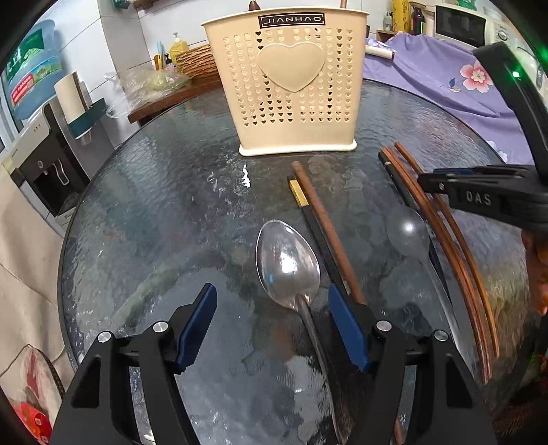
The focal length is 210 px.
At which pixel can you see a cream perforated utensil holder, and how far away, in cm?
[290, 86], 15.6 cm

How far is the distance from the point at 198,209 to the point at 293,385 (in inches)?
6.39

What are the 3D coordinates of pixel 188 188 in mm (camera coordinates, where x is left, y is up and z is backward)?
(91, 45, -208)

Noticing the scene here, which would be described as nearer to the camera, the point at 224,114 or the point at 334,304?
the point at 334,304

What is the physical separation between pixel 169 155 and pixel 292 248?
240 mm

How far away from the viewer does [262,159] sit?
219 mm

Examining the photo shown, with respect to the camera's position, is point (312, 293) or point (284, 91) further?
point (284, 91)

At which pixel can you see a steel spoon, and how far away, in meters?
(288,261), 0.125 meters

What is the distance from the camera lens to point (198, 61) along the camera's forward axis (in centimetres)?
51.8

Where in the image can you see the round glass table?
(154,205)

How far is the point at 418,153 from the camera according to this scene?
20.5 cm

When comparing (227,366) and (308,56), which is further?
(308,56)

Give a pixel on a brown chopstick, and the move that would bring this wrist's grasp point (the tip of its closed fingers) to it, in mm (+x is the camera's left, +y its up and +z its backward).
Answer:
(330,230), offset (-43, 34, -22)

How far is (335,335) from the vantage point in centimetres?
11.0

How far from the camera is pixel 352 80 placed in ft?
0.478

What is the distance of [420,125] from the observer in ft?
0.825

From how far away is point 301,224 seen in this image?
0.532 feet

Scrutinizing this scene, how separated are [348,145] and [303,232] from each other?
0.407ft

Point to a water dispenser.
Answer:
[44,154]

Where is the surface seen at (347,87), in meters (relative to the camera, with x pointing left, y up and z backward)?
(-0.069, 0.133, -0.155)

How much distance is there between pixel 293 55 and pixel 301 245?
0.156 metres

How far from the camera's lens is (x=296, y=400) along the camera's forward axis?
0.089 metres
